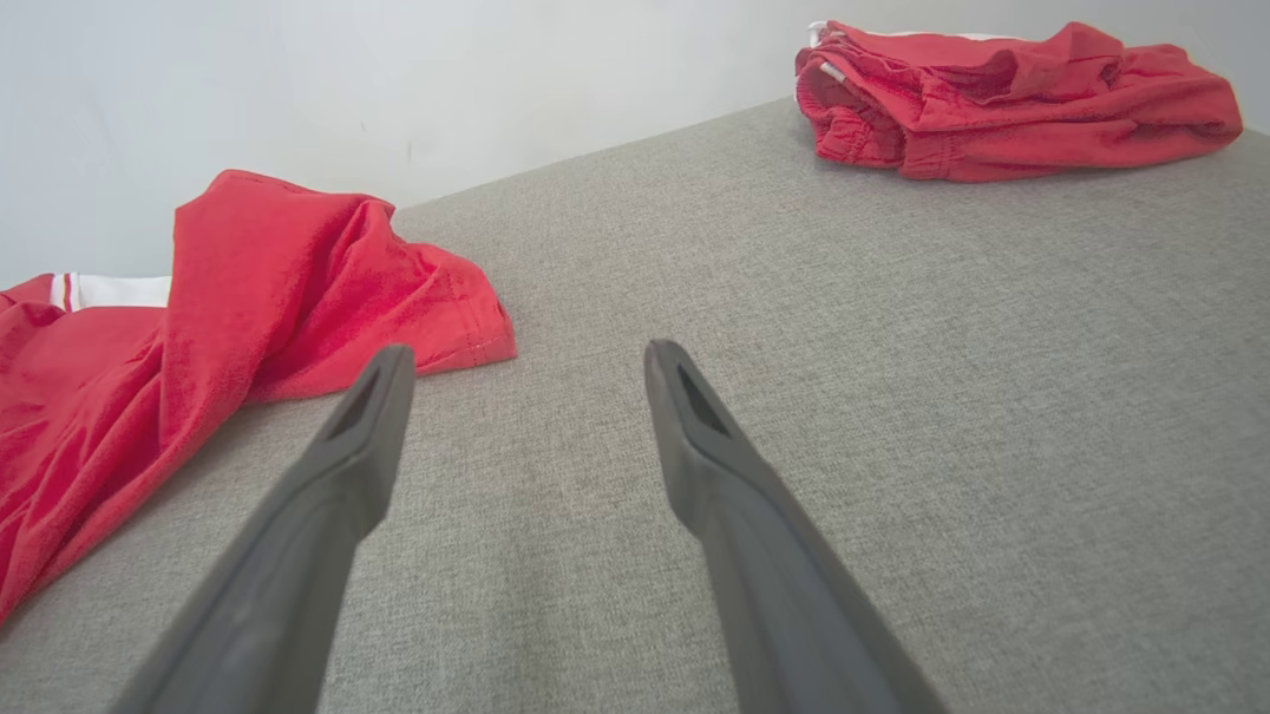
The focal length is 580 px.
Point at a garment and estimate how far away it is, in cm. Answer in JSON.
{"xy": [970, 106], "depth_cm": 24.3}
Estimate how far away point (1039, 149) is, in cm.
23.7
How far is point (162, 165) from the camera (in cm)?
57.9
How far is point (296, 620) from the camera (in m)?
0.06
